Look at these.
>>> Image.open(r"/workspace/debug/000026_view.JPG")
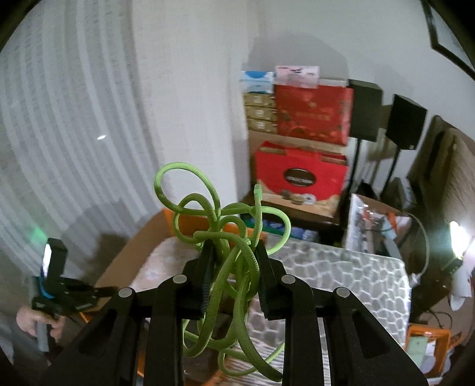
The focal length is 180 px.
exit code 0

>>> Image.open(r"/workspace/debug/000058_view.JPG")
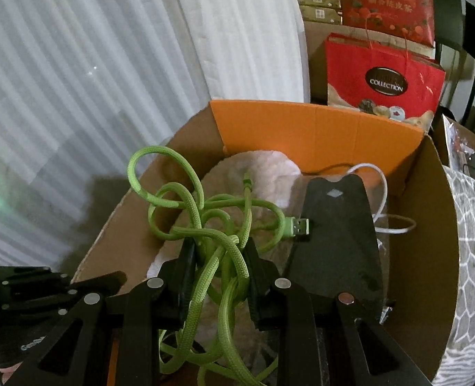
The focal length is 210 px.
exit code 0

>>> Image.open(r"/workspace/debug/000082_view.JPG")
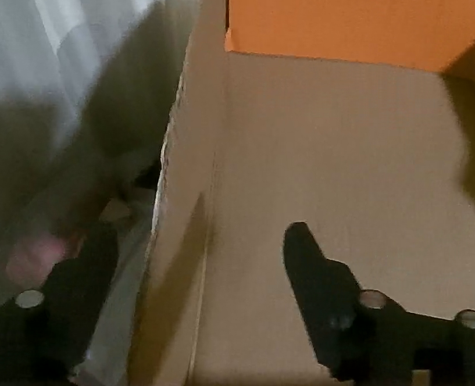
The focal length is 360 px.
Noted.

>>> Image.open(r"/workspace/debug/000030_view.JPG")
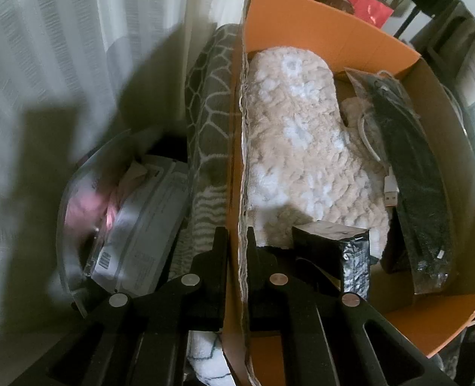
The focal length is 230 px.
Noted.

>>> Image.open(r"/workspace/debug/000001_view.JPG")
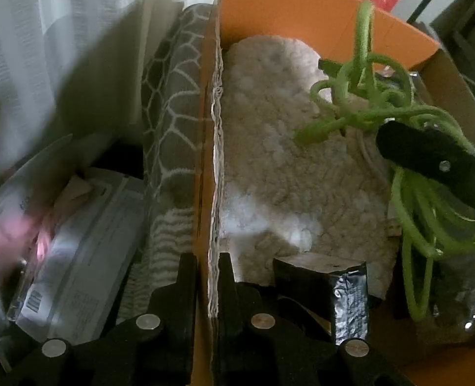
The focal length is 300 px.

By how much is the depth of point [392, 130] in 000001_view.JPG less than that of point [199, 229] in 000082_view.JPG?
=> 5.4 centimetres
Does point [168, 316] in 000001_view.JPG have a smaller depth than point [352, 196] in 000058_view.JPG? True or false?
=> True
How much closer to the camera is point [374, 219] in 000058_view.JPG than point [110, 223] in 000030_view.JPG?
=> 27.5 centimetres
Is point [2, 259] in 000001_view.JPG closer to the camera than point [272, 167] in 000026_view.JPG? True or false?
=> True
